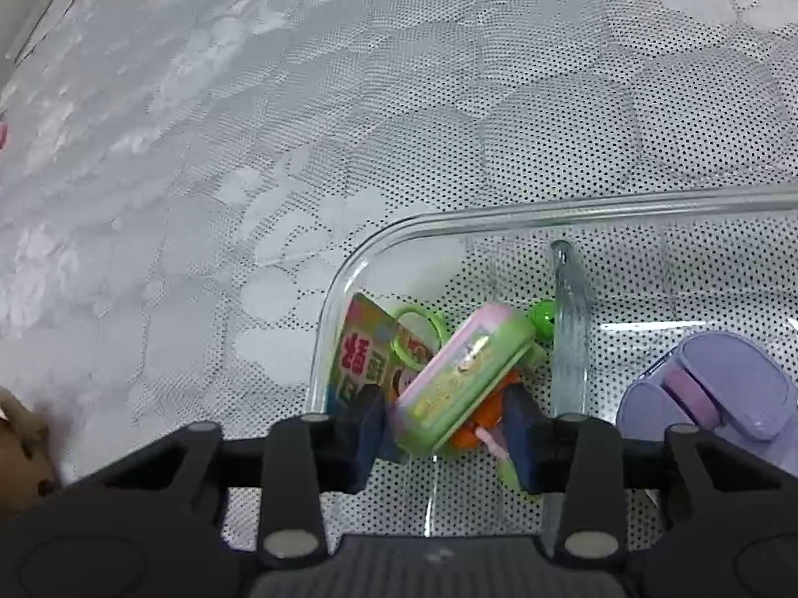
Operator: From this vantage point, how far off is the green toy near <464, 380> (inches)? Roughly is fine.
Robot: ~5in.
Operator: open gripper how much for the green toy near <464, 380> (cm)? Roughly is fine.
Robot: ~2cm.
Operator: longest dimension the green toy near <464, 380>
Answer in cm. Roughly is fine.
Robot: ~5cm.
